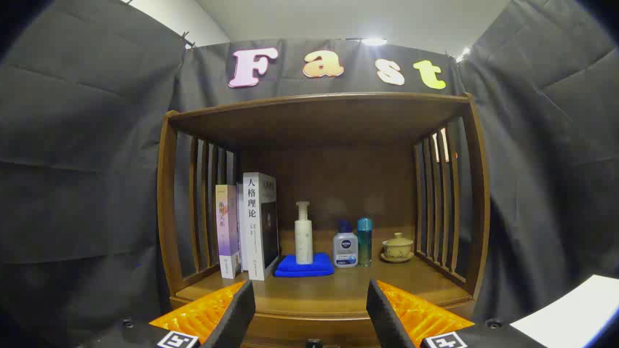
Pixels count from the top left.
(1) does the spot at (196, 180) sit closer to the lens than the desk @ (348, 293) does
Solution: No.
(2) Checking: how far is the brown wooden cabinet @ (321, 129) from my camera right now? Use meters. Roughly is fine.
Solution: 0.52 m.
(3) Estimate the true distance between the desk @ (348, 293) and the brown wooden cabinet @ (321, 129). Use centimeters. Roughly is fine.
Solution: 39 cm.
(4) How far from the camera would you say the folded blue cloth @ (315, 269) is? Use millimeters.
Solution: 502 mm.
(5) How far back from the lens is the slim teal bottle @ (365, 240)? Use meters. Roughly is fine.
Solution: 0.56 m.
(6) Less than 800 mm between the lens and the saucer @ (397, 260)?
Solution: Yes.
